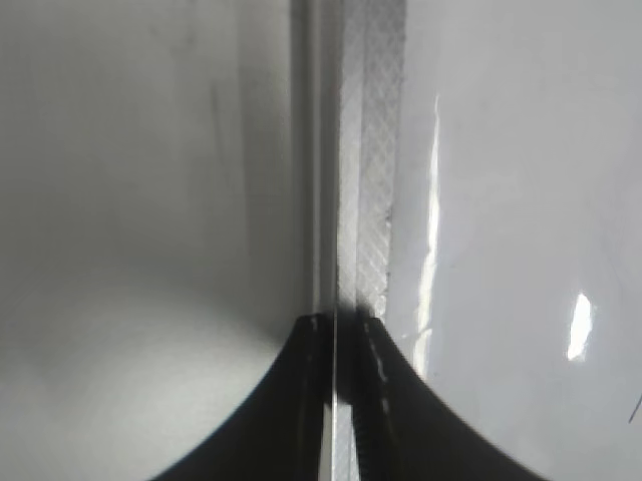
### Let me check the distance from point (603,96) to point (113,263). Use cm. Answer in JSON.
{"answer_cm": 13.3}

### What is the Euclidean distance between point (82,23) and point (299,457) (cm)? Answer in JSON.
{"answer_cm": 8.1}

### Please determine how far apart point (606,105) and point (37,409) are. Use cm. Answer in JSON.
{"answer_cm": 16.3}

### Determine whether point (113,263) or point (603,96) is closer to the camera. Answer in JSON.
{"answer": "point (113,263)"}

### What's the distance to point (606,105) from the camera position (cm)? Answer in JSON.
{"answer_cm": 13.8}

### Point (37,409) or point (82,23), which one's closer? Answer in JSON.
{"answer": "point (82,23)"}

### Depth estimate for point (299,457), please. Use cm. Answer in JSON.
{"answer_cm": 6.7}

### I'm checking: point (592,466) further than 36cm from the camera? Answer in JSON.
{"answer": false}

